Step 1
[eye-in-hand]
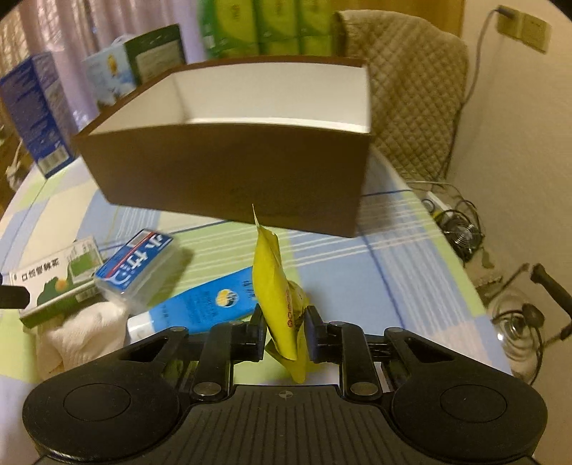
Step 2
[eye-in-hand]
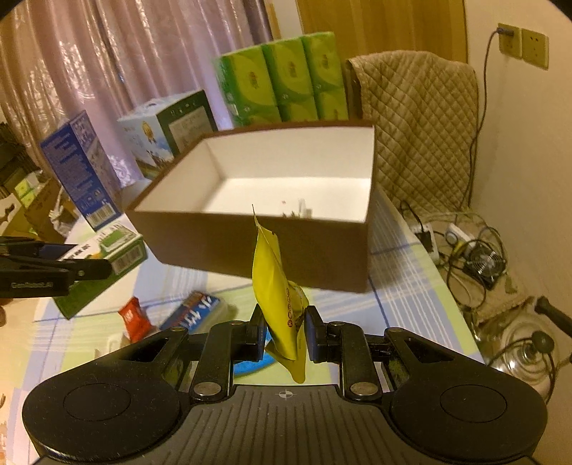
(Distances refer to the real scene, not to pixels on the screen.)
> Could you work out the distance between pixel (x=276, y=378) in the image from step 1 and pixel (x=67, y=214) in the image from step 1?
The segment joining pixel (x=276, y=378) in the image from step 1 and pixel (x=67, y=214) in the image from step 1 has a length of 403 mm.
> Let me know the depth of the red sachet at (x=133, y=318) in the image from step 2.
The range from the camera to the red sachet at (x=133, y=318) in the image from step 2 is 329 mm.
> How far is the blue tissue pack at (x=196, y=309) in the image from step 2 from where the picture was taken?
Measured from the camera, the blue tissue pack at (x=196, y=309) in the image from step 2 is 304 mm away.
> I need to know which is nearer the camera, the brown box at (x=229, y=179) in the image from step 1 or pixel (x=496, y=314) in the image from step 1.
For the brown box at (x=229, y=179) in the image from step 1 versus pixel (x=496, y=314) in the image from step 1, closer to the camera is the brown box at (x=229, y=179) in the image from step 1.
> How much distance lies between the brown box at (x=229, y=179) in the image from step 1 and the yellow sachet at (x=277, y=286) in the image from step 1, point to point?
As the crow flies, the brown box at (x=229, y=179) in the image from step 1 to the yellow sachet at (x=277, y=286) in the image from step 1 is 154 mm.
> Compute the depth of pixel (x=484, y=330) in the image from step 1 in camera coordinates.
In camera coordinates, pixel (x=484, y=330) in the image from step 1 has a depth of 186 mm.
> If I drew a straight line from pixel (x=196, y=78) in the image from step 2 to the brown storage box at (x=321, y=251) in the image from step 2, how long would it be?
A string stretched from pixel (x=196, y=78) in the image from step 2 to the brown storage box at (x=321, y=251) in the image from step 2 would measure 1422 mm.
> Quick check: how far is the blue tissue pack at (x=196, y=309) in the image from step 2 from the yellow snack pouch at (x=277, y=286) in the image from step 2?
From the blue tissue pack at (x=196, y=309) in the image from step 2 to the yellow snack pouch at (x=277, y=286) in the image from step 2 it is 223 mm.
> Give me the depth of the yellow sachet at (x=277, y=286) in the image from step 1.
Measured from the camera, the yellow sachet at (x=277, y=286) in the image from step 1 is 114 mm away.
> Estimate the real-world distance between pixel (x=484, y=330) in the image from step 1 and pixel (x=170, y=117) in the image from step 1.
A string stretched from pixel (x=484, y=330) in the image from step 1 to pixel (x=170, y=117) in the image from step 1 would measure 549 mm.
